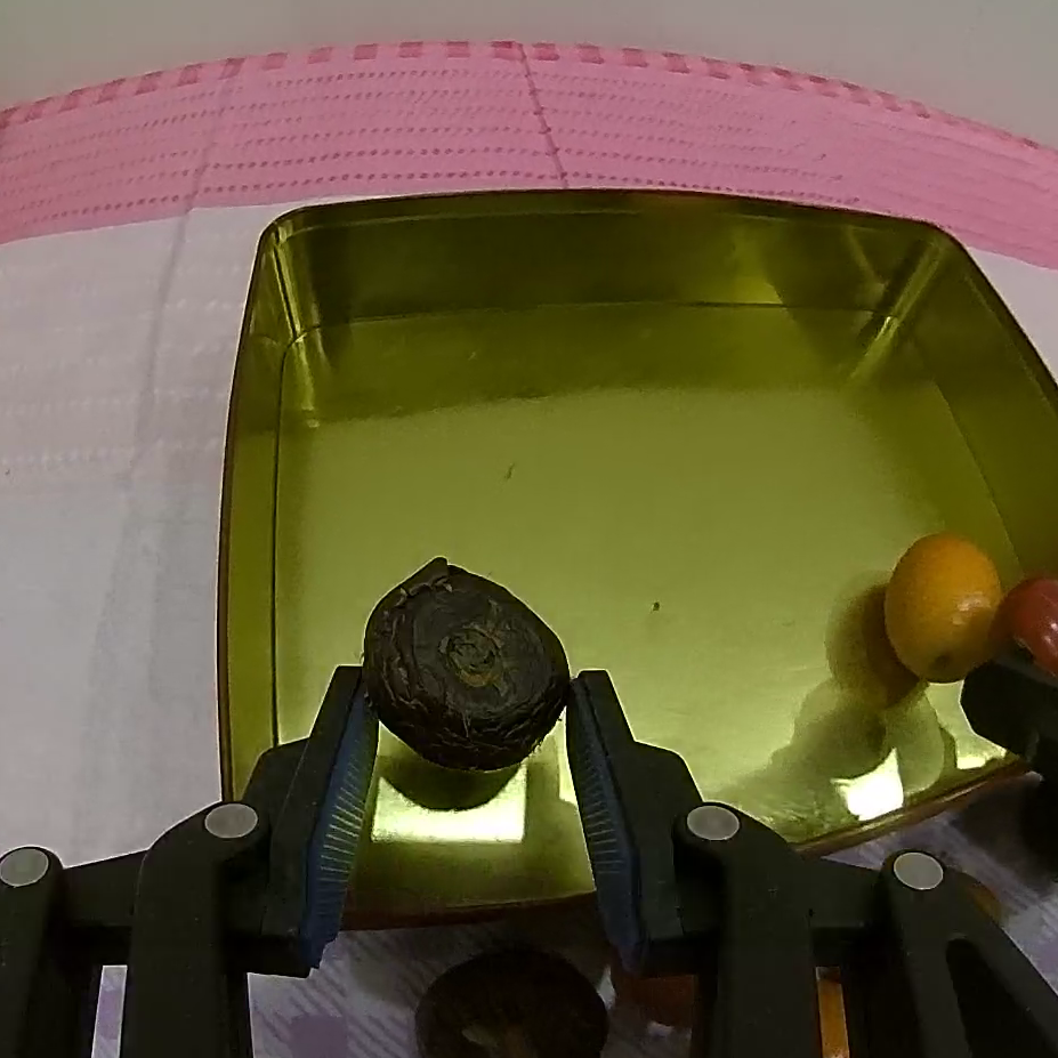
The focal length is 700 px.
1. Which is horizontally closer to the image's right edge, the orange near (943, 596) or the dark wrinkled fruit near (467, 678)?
the orange
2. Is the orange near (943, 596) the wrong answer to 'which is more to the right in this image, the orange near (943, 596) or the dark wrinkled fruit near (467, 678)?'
no
